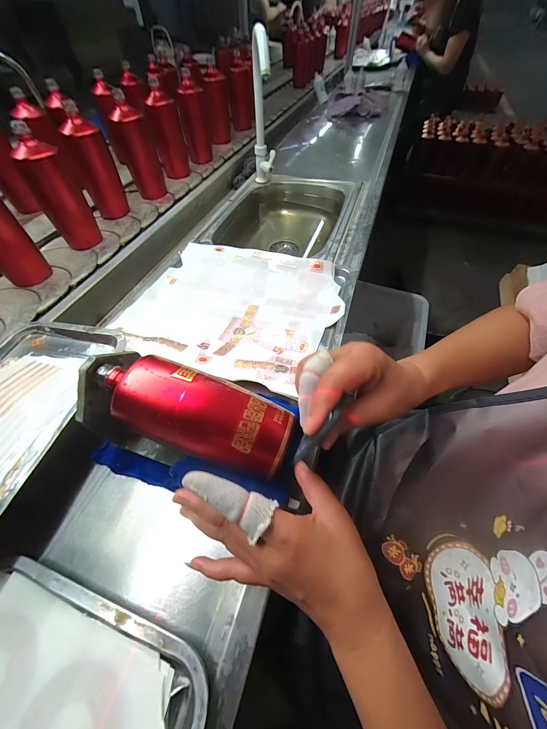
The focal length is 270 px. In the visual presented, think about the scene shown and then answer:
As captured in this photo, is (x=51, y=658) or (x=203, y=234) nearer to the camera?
(x=51, y=658)

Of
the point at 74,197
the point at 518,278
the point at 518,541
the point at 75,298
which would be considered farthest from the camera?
the point at 518,278

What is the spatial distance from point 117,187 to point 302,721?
1.327 meters

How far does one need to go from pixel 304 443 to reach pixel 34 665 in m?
0.309

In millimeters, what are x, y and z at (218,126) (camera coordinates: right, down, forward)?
(-204, -883, 995)

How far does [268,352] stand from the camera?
1.385 feet

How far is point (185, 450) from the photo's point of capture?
0.835ft

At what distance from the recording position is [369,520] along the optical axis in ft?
1.021

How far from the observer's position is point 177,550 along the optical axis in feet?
0.947

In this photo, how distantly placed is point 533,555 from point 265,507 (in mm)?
167

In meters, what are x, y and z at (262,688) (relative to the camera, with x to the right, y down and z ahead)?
(-0.027, 0.751, 0.620)

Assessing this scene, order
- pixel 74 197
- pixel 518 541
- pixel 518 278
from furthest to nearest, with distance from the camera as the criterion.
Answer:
pixel 518 278, pixel 74 197, pixel 518 541

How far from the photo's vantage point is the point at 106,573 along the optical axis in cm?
27.6

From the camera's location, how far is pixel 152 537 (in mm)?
298

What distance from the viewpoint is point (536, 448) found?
18.2 cm

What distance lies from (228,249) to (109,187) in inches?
14.67

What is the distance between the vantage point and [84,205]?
0.585 meters

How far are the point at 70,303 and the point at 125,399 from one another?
1.200 ft

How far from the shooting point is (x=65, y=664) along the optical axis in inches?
9.18

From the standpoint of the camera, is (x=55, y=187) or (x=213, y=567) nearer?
(x=213, y=567)

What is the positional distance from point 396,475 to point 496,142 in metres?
2.231

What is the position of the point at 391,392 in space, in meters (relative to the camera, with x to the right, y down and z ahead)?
(0.099, 0.023, 0.226)
